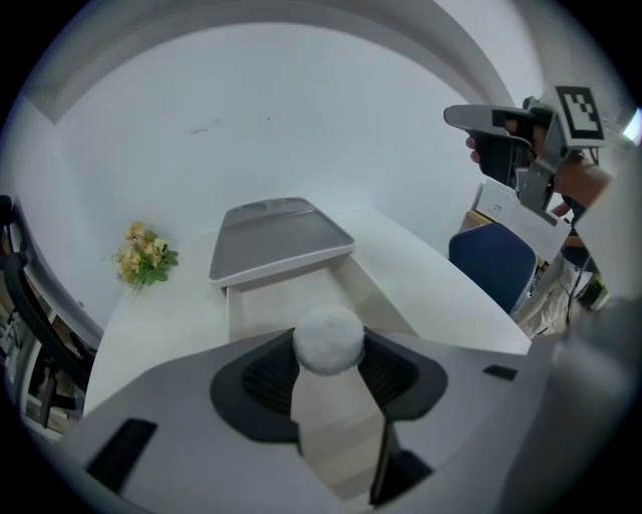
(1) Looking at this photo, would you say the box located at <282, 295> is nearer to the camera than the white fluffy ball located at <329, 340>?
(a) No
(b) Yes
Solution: a
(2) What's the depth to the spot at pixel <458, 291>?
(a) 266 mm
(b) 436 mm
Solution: a
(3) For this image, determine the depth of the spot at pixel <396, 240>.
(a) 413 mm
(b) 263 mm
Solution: a
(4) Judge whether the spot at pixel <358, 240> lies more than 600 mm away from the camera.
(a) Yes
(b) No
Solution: b
